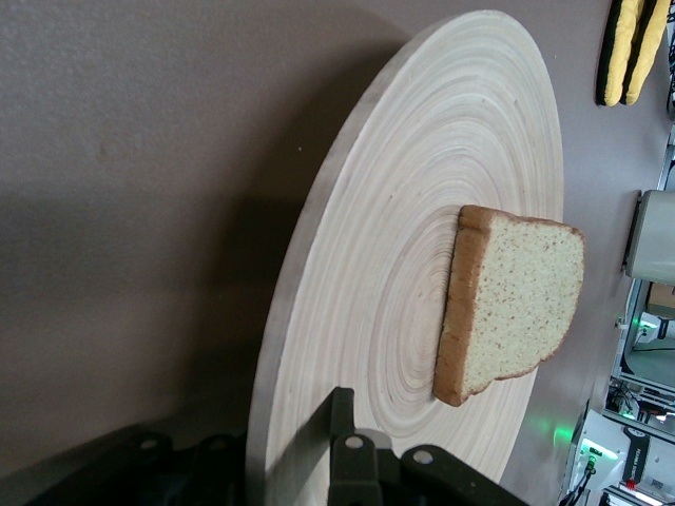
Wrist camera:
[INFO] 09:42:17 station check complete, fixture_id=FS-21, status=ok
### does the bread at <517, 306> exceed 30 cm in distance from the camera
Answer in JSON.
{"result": false}

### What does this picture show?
A slice of bread sits on a round wooden board on a brownish-grey surface, with black gripper parts at the edge of the view.

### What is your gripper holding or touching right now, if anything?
It doesn't appear to be holding anything.

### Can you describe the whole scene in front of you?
The view is turned sideways and shows a round, pale wooden board with ring patterns, carrying a slice of bread with a brown crust. Black gripper parts reach in from the bottom edge, and a dark shadow falls across the brownish-grey surface. Along the right side are a yellow and black item, a pale grey object and some equipment with green lights.

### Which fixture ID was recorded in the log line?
The fixture ID was FS-21.

